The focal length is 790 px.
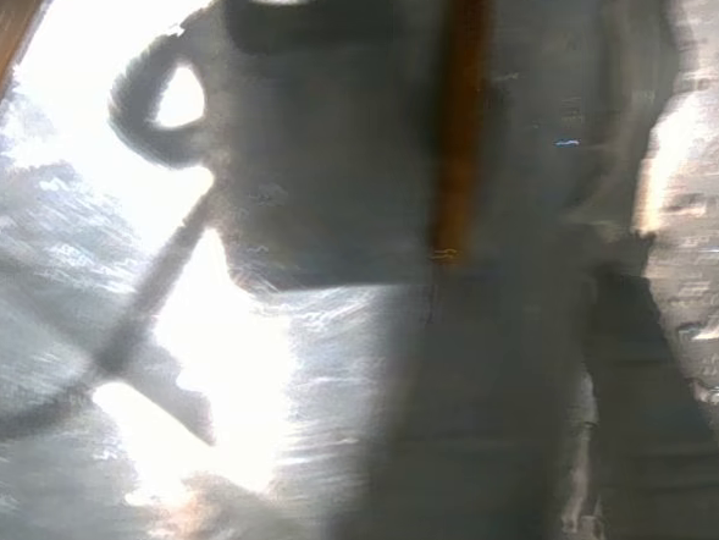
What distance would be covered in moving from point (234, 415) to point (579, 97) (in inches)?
3.98

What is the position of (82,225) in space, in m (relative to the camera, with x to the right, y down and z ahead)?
(-0.053, -0.008, 0.161)

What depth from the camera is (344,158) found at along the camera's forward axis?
15.8 centimetres

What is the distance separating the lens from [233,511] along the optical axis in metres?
0.190

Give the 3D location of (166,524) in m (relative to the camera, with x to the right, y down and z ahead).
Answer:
(-0.046, 0.061, 0.191)

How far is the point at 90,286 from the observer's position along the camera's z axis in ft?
0.546

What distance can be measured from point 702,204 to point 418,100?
6.4 cm

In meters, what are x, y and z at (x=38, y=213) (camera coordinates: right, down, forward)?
(-0.060, -0.010, 0.160)

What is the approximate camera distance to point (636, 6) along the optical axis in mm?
147

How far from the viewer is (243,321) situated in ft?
0.562

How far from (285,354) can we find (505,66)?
0.076m

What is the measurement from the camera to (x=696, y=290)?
16.9 cm

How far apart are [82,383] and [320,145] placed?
0.072 metres

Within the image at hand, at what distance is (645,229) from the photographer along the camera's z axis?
0.163 meters

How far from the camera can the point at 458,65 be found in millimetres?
151

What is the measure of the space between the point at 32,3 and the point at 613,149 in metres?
0.109

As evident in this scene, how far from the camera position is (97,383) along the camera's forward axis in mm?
175

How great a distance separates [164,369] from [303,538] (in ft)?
0.185
